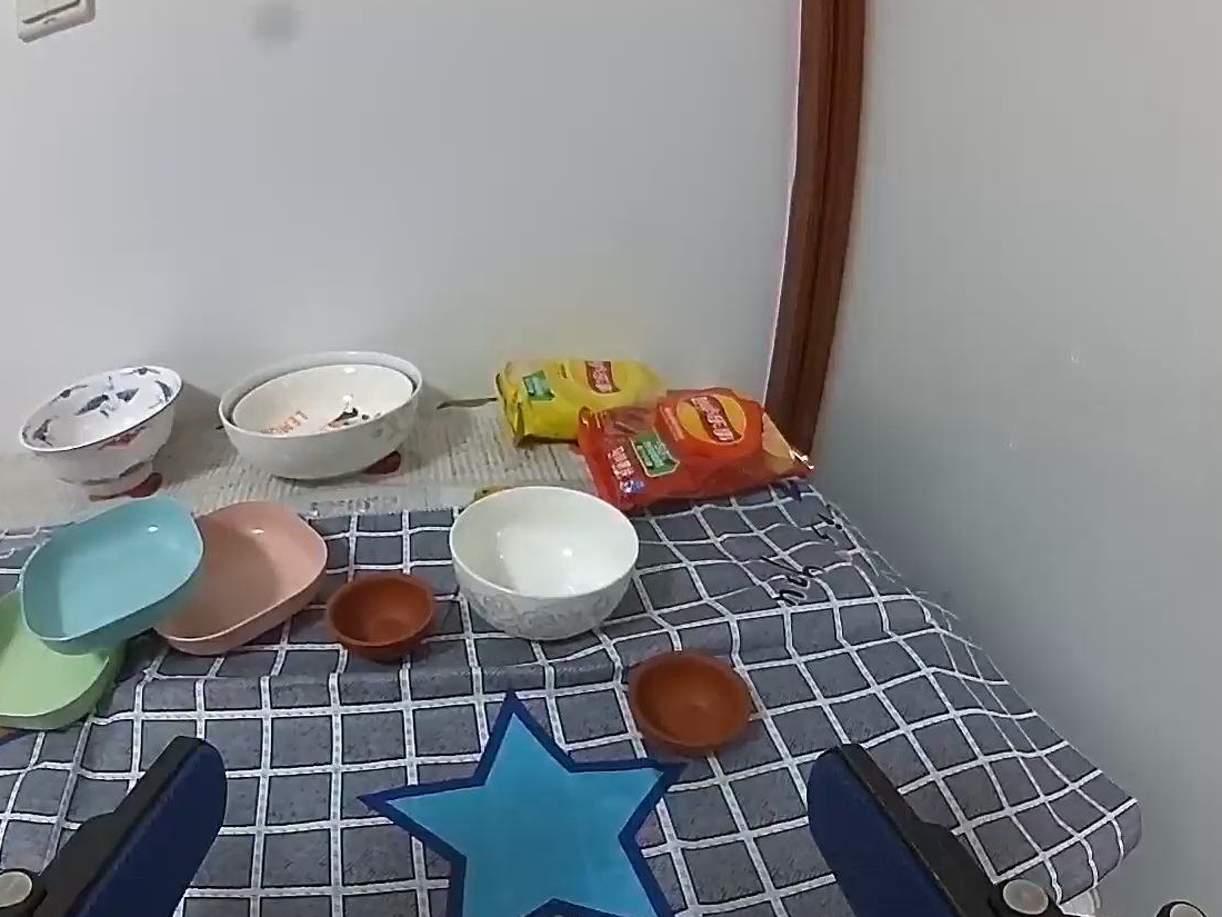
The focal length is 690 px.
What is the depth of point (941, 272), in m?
0.515
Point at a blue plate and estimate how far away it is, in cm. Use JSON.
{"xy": [112, 571], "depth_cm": 44.6}
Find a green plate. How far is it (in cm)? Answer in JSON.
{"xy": [7, 677], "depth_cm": 39.5}
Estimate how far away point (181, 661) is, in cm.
41.5
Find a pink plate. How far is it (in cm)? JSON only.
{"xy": [260, 551], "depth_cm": 50.5}
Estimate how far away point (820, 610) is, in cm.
44.5
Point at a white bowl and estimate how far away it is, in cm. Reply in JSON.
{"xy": [544, 557], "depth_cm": 48.3}
